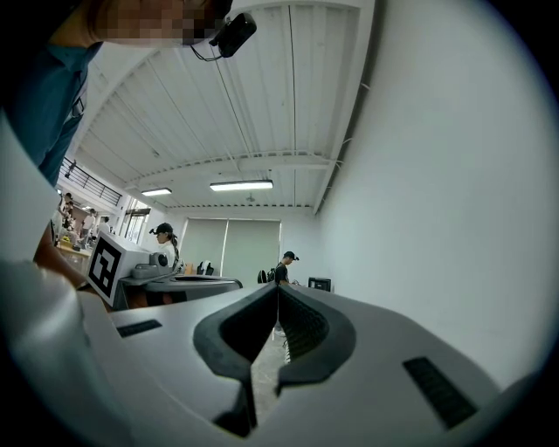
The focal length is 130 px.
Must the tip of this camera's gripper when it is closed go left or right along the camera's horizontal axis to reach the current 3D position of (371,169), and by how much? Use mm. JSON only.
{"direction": "right", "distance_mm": 806}

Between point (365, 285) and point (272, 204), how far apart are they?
2921mm

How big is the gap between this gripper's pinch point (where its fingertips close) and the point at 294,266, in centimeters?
321.9

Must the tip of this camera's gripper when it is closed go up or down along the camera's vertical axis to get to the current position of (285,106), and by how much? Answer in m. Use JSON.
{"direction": "up", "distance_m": 1.316}

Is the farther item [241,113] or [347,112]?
[241,113]

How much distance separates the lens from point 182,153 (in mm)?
1788

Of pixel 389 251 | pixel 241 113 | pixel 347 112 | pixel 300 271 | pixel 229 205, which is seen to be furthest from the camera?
pixel 229 205

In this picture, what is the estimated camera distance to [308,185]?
102.11 inches

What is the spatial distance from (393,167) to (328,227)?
5.974ft

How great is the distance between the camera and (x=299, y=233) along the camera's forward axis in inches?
132.96

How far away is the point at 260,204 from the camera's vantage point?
11.812ft

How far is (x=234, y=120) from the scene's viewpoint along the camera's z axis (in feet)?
4.364

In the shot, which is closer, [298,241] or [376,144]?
[376,144]

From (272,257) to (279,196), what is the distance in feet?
5.114

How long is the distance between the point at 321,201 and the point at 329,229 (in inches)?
36.42

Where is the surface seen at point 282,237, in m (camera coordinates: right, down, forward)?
(0.058, 0.425, 3.409)

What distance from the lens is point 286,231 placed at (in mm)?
3440

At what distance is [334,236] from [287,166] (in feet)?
4.365

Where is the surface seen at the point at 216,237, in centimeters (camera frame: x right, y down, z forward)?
(-193.9, 49.4, 375.1)

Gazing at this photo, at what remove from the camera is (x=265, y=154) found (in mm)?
1873

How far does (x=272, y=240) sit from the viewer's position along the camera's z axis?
3.519 metres

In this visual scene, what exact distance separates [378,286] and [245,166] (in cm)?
217.5

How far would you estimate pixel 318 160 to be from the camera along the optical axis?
5.887 ft

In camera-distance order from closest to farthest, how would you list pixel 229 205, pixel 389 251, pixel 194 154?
pixel 389 251, pixel 194 154, pixel 229 205

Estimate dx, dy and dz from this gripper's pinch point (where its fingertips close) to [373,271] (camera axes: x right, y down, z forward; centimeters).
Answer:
(78.4, 36.8, 82.6)

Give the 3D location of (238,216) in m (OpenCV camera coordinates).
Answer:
(-1.237, -0.162, 3.757)

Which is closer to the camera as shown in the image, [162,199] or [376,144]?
[376,144]
